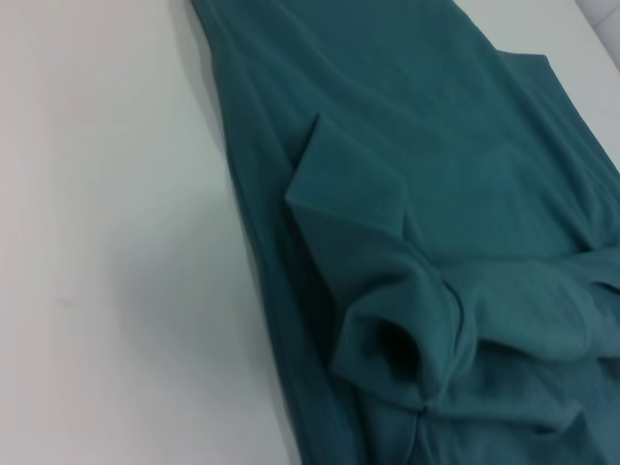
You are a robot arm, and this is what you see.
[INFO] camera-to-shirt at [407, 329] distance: 18 centimeters
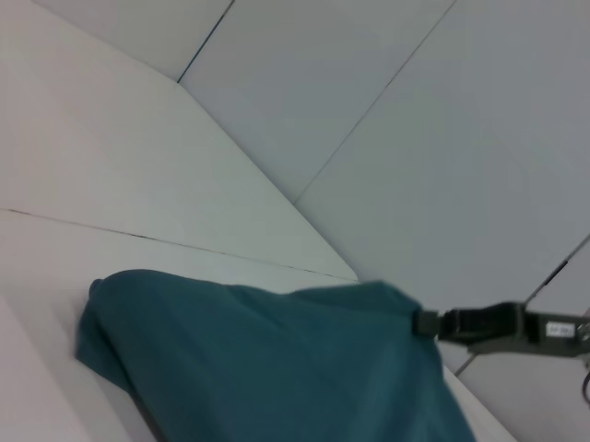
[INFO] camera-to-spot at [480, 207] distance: 79 centimeters
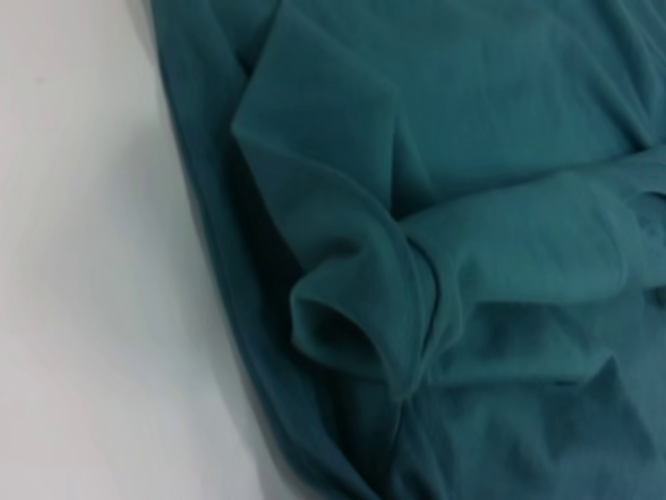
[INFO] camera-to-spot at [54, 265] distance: 18 centimeters
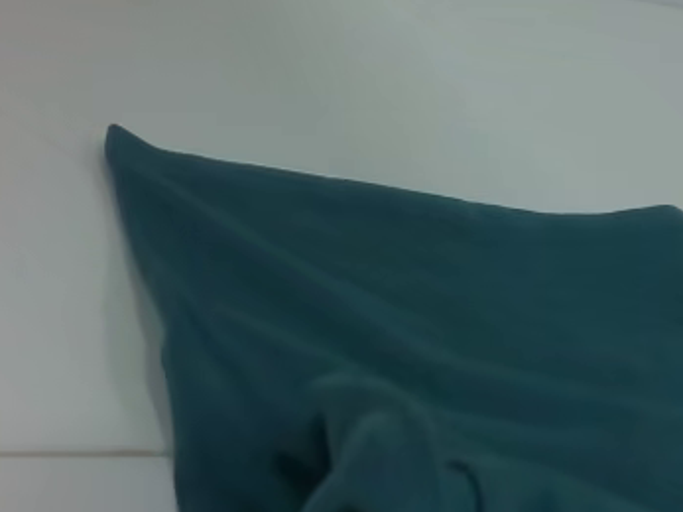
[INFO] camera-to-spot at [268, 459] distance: 33 centimeters
